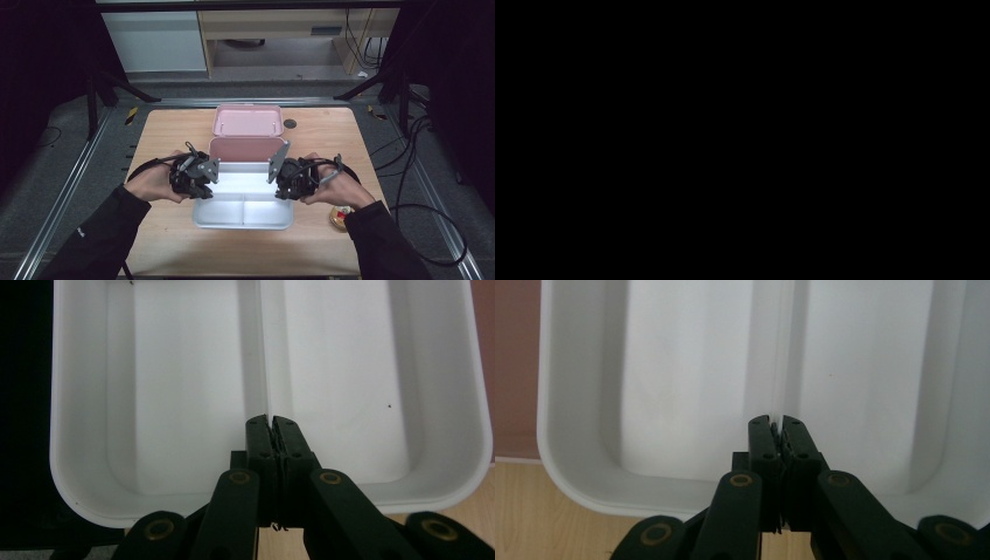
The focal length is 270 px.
Please estimate how far the point at (517,418) lies from the point at (521,505).
Options: 5.1 cm | 18.1 cm | 9.6 cm | 34.0 cm
9.6 cm
I'd like to know which is nearer the camera: the point at (521,505) or the point at (692,310).
Options: the point at (692,310) | the point at (521,505)
the point at (692,310)
Order the point at (667,415) and the point at (754,499) by distance to the camera: which is closest?
Options: the point at (667,415) | the point at (754,499)
the point at (754,499)
Estimate the camera's range to the point at (704,379).
Options: 4.7 cm | 9.5 cm | 19.3 cm | 2.3 cm
19.3 cm
The point at (517,418) is how far from the camera?
Options: 27.1 cm | 42.3 cm | 17.3 cm | 11.1 cm
27.1 cm
